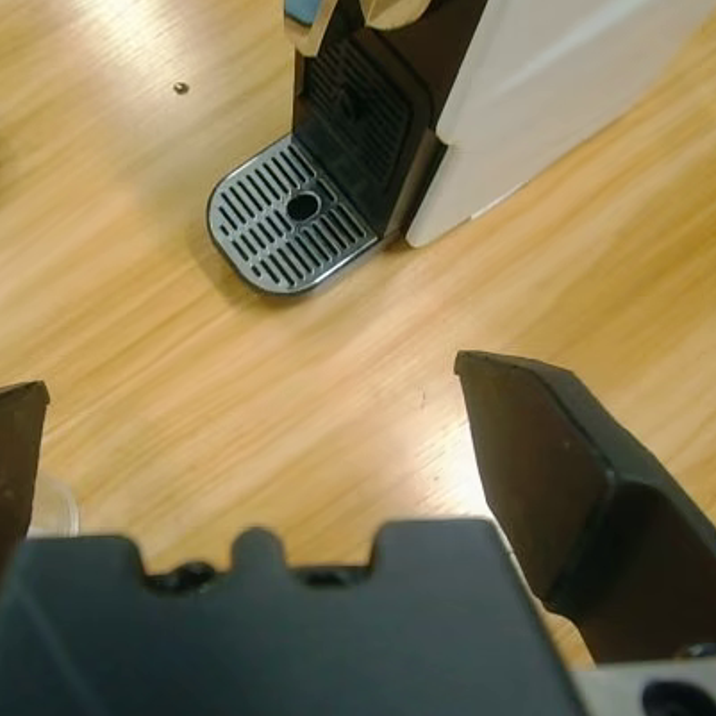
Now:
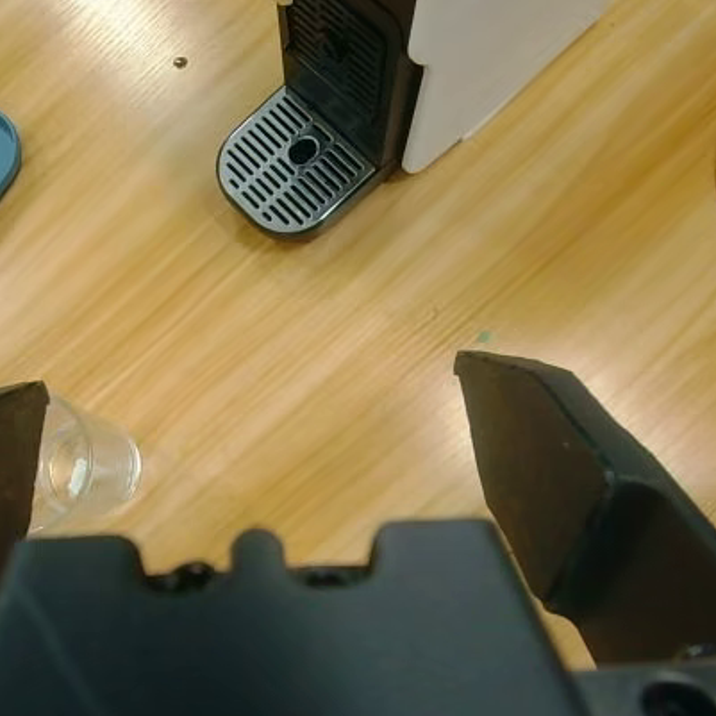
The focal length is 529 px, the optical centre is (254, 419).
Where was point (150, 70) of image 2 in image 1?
[147, 91]
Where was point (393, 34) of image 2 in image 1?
[422, 106]
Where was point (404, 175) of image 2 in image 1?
[405, 248]
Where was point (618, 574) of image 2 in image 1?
on the gripper
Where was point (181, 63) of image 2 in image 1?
[181, 89]
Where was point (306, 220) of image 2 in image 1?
[297, 281]
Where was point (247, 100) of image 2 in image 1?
[248, 142]
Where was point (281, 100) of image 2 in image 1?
[285, 149]
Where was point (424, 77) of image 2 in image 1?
[447, 155]
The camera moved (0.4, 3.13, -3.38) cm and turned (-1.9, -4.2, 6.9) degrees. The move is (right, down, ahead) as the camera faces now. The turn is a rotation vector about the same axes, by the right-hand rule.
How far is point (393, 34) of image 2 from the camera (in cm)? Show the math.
In image 1: (422, 106)
Lens distortion: small
Corrected for the turn = (422, 106) rotated by (1.9, 4.2, -6.9) degrees = (428, 53)
Shift in x = 428 - 393 = 35 px
Pixels from centre = 428 - 254 = 174 px
Depth = (focal length × move right - pixels from centre × move ahead) / shift = (529 × 0.4 - 174 × (-3.38)) / 35 = (211.6 - (-588.12)) / 35 = 799.72 / 35 = 22.8 cm
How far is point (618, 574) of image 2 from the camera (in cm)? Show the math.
In image 1: it moves with the camera, so can't triangulate
Depth ≈ 8.0 cm
